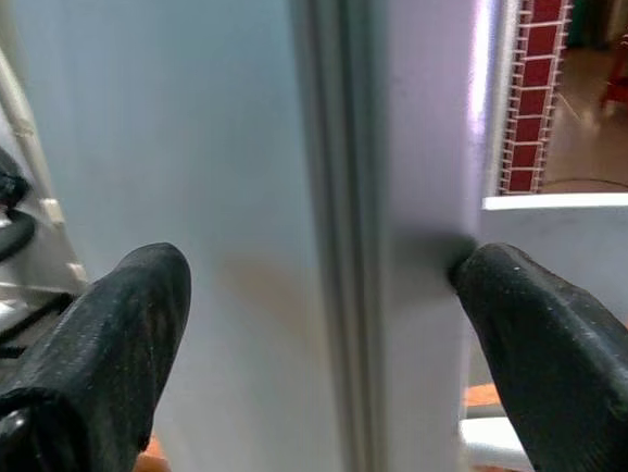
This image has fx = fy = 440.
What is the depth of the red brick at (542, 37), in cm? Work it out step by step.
Actual size ~ 4.0 cm
Endpoints: (542, 26), (542, 54)
Size in pixels = 54 - 26 = 28 px
Distance = focal length * actual size / size in pixels = 440 * 4.0 / 28 = 62.9 cm
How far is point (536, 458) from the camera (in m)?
0.073
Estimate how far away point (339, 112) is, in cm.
8.6
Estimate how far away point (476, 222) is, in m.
0.101
